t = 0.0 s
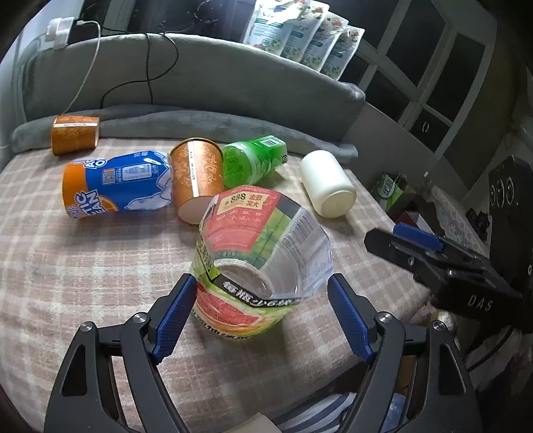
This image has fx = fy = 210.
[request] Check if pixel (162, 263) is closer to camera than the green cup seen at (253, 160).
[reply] Yes.
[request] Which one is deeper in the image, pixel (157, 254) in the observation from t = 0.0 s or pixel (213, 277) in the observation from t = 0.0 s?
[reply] Pixel (157, 254) in the observation from t = 0.0 s.
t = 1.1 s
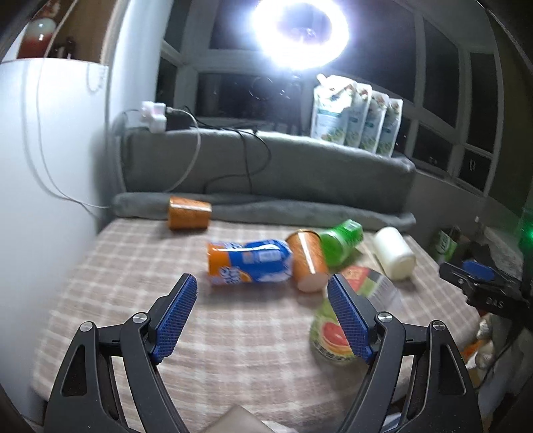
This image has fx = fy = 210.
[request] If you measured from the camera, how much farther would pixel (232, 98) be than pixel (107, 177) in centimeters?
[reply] About 61.6 centimetres.
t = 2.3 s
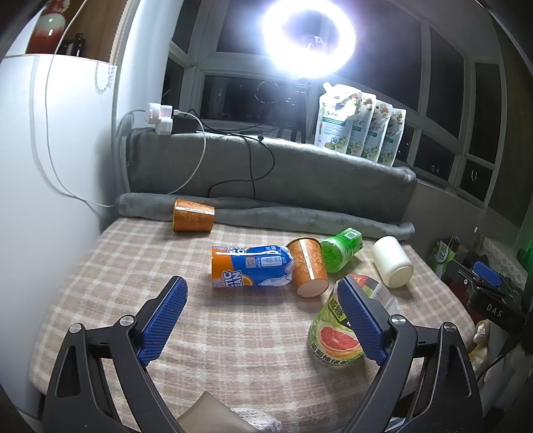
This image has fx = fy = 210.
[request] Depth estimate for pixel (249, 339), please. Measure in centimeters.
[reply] About 22.8 centimetres.
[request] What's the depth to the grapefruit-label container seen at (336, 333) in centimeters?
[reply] About 18.2 centimetres.
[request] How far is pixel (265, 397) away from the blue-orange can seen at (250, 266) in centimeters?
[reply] About 17.8 centimetres.
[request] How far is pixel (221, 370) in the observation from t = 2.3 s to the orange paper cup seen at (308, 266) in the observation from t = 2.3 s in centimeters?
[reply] About 19.1 centimetres.
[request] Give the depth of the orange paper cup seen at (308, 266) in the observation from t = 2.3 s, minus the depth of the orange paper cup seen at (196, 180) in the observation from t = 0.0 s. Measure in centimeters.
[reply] 10.7 centimetres.
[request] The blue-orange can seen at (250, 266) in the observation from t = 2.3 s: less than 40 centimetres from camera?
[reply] Yes.
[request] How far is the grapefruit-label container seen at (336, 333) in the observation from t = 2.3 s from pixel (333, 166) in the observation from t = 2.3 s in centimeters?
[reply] About 39.0 centimetres.
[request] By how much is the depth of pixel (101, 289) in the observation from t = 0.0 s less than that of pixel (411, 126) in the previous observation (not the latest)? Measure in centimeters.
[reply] 98.8 centimetres.
